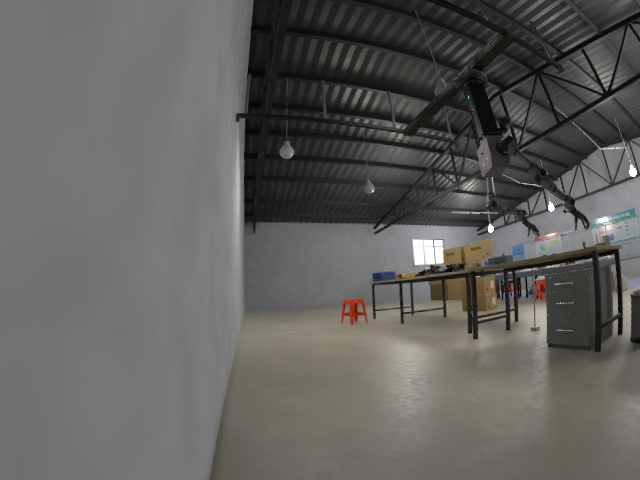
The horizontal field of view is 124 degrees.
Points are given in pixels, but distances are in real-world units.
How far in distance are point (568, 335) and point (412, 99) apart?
5.851 metres

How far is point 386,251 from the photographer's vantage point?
12876 millimetres

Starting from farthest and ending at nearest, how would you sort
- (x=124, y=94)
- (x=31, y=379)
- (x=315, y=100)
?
(x=315, y=100) → (x=124, y=94) → (x=31, y=379)

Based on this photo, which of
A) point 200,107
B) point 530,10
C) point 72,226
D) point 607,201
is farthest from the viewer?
point 607,201

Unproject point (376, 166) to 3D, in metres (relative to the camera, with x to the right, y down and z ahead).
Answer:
(1.670, -2.173, 8.478)

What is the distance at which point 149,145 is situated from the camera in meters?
0.428

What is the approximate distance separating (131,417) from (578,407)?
154.1 cm

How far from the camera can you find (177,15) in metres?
0.431

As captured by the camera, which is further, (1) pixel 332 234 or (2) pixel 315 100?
(1) pixel 332 234

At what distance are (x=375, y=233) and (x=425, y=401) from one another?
11.609 meters

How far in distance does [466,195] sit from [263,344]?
10506 mm

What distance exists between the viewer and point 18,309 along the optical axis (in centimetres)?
12.9

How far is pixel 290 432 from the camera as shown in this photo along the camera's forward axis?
108.9 centimetres

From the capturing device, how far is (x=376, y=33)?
4.296 meters

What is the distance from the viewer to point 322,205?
10877mm

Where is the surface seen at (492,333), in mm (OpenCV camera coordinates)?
(1930, 1046, 2818)

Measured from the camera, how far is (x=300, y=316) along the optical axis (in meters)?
7.216

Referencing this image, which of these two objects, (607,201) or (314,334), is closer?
(314,334)

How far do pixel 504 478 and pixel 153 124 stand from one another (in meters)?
1.245

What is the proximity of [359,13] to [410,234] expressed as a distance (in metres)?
10.724

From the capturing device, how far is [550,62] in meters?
1.761

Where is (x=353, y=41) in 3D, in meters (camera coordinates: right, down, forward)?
(0.591, -3.502, 4.402)

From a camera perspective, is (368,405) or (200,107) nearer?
(200,107)
